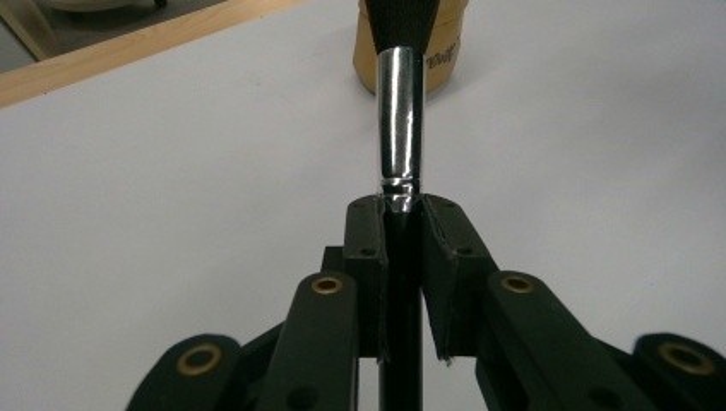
From the brush at pixel (401, 110) to the point at (228, 119) it is 23.5 cm.
The brush at pixel (401, 110) lies at roughly 8.6 cm from the camera.
The straight-line distance between the point at (579, 261) and the pot at pixel (446, 43) is 16.9 cm.
The pot at pixel (446, 43) lies at roughly 26.4 cm from the camera.
Measured from the camera, the point at (103, 112) is 29.6 cm away.
The difference in camera distance, the point at (350, 166) minus the point at (187, 269), is 4.2 cm.
How much farther the point at (228, 119) is than the point at (579, 261) from the camera: 7.7 cm.
Of the point at (410, 24) and the point at (524, 117), the one nearer the lens is the point at (410, 24).
